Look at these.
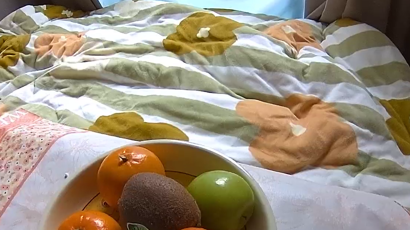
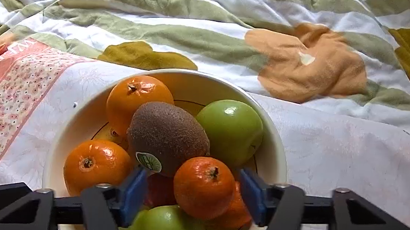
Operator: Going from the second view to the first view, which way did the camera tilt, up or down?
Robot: Up
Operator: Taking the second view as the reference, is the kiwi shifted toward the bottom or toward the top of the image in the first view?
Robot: Toward the bottom
